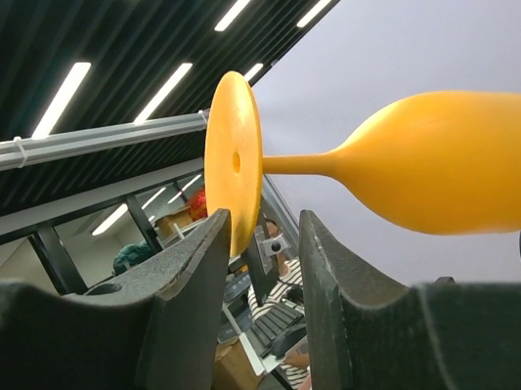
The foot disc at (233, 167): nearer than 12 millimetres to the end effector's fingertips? no
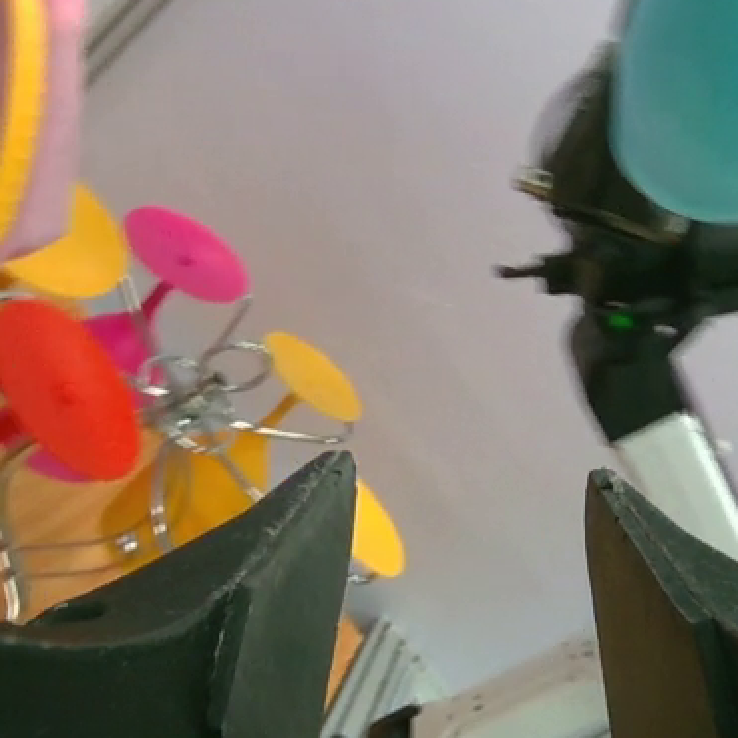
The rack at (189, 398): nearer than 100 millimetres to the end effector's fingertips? no
